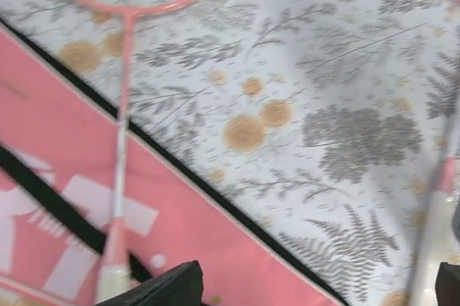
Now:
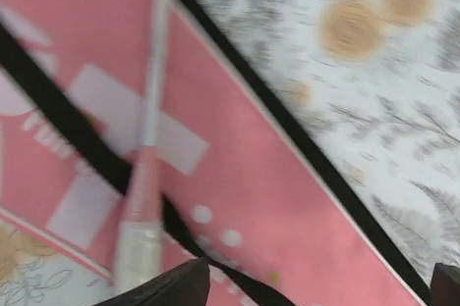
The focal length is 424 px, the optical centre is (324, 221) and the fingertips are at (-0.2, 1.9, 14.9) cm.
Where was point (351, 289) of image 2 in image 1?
[275, 297]
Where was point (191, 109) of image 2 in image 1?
[144, 192]
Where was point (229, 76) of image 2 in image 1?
[168, 169]
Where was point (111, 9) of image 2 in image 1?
[90, 142]
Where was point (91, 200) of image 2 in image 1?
[77, 263]
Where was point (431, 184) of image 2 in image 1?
[318, 218]
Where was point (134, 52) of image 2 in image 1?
[106, 164]
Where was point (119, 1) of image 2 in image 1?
[95, 137]
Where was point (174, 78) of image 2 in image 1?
[132, 175]
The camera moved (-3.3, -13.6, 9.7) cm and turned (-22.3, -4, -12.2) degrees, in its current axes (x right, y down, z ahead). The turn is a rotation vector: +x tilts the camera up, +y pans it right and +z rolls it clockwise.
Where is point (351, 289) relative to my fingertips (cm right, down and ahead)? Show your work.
Same point in image 1: (275, 297)
Lens distortion: small
With the camera's turn undone = (275, 297) rotated by (22.3, 4, 12.2) degrees = (307, 122)
Shift in y = 122 - 289 = -167 px
Pixels from centre = 122 - 221 = -99 px
Depth = (focal length · move down - pixels from centre · move ahead) / shift = (424 · (-13.6) - (-99) · 9.7) / (-167) = (-5766.4 - (-960.3)) / (-167) = -4806.1 / (-167) = 28.8 cm
Right of the camera = (x - centre x) · depth / focal length = (351 - 324) · 28.8 / 424 = 1.8 cm
Down from the camera = (y - centre y) · depth / focal length = (289 - 221) · 28.8 / 424 = 4.6 cm
Offset = (right, down, depth) - fingertips = (1.8, 4.6, 28.8) - (-0.2, 1.9, 14.9) = (2.0, 2.7, 13.9) cm
Between the fingers? no
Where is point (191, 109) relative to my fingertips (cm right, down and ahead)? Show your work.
Same point in image 1: (144, 192)
Lens distortion: small
With the camera's turn undone = (144, 192) rotated by (22.3, 4, 12.2) degrees = (187, -24)
Shift in y = -24 - 109 = -133 px
Pixels from centre = -24 - 221 = -245 px
Depth = (focal length · move down - pixels from centre · move ahead) / shift = (424 · (-13.6) - (-245) · 9.7) / (-133) = (-5766.4 - (-2376.5)) / (-133) = -3389.9 / (-133) = 25.5 cm
Right of the camera = (x - centre x) · depth / focal length = (191 - 324) · 25.5 / 424 = -8.0 cm
Down from the camera = (y - centre y) · depth / focal length = (109 - 221) · 25.5 / 424 = -6.7 cm
Offset = (right, down, depth) - fingertips = (-8.0, -6.7, 25.5) - (-0.2, 1.9, 14.9) = (-7.8, -8.6, 10.6) cm
Between the fingers? no
